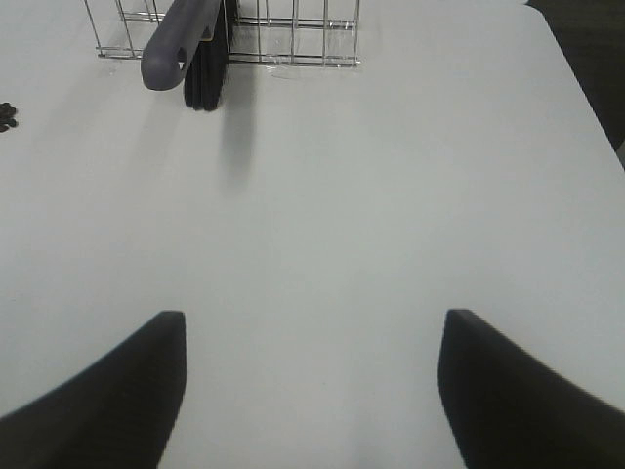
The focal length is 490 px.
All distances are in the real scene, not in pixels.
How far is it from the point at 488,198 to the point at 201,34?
0.294m

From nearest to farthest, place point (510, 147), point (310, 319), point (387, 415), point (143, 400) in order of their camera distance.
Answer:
point (143, 400) < point (387, 415) < point (310, 319) < point (510, 147)

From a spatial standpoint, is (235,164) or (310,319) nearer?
(310,319)

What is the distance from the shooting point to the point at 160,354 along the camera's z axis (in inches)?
4.01

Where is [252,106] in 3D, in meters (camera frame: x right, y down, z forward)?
(-0.065, -0.120, 0.526)

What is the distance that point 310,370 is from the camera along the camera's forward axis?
34.7 cm

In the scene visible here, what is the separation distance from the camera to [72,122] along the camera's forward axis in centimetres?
49.9

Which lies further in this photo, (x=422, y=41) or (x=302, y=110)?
(x=422, y=41)

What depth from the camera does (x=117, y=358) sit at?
95 millimetres

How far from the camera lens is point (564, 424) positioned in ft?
0.246

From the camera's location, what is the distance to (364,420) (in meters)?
0.327

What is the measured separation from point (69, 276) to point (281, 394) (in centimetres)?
19.3

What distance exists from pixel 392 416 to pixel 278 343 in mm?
93

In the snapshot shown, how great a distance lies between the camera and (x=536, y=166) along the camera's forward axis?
0.480 meters

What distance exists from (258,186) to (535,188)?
260mm

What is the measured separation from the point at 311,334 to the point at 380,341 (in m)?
0.051

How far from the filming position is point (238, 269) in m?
0.397

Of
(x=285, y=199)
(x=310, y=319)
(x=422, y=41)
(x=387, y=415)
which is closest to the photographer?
(x=387, y=415)

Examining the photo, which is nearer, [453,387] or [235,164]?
[453,387]

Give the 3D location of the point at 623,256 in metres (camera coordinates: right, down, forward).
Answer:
(0.263, 0.033, 0.418)

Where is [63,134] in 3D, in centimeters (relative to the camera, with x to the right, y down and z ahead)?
(-24.6, -8.2, 48.7)

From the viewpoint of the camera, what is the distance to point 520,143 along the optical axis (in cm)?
50.1

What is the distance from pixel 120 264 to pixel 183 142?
0.147 metres
